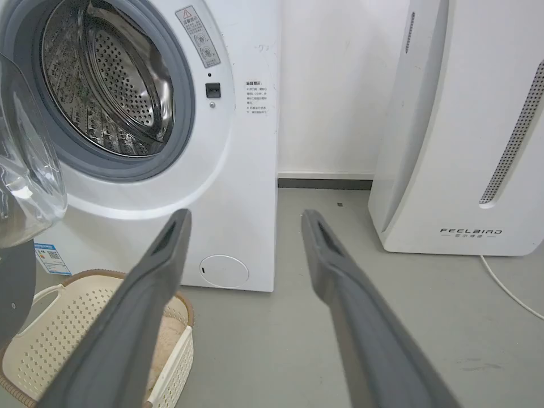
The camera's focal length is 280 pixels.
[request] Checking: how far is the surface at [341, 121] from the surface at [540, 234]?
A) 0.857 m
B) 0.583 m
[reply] B)
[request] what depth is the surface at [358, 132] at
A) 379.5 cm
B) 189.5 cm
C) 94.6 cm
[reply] C)
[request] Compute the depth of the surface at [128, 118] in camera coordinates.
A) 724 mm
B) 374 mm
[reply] A)
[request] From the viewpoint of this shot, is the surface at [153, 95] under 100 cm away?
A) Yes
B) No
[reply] A)
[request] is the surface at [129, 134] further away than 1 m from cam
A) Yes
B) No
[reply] B)
